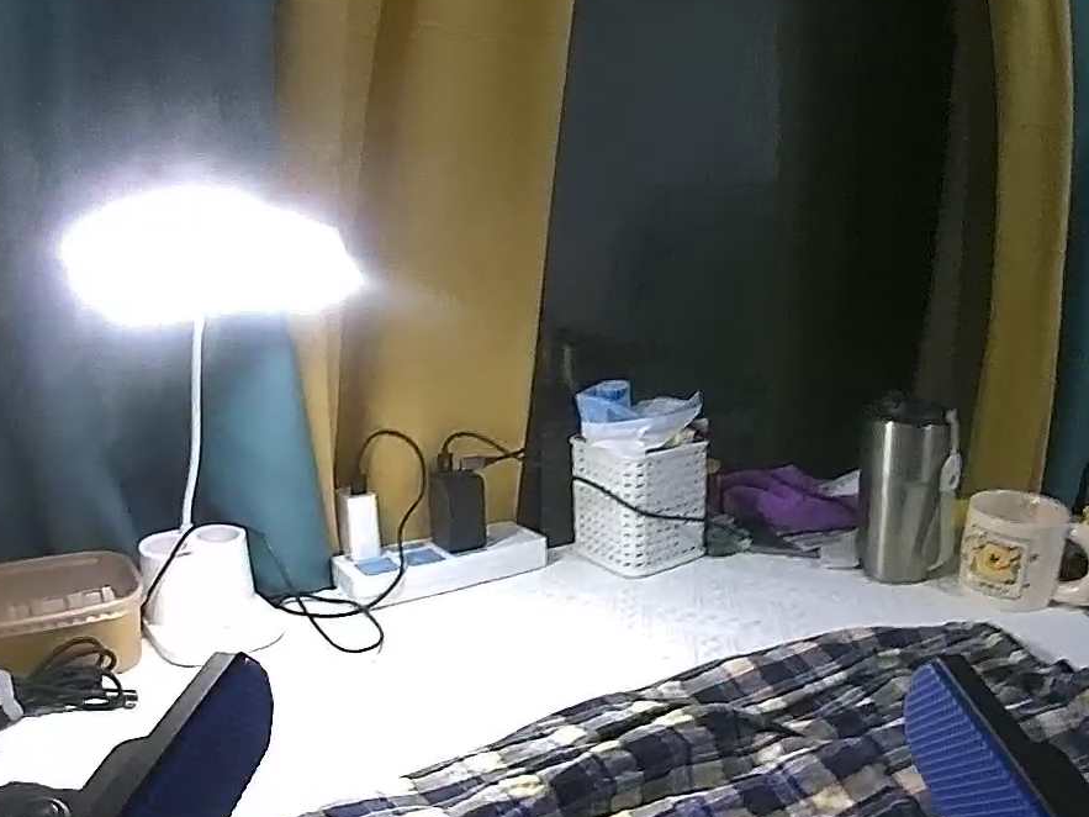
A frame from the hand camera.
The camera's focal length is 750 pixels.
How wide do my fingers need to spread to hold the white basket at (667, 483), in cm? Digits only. 11.9
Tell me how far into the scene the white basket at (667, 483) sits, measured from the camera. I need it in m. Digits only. 0.657
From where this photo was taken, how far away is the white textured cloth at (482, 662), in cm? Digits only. 51.5
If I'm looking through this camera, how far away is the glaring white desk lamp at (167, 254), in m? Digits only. 0.367
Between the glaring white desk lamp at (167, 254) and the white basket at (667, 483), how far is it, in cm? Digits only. 44.4
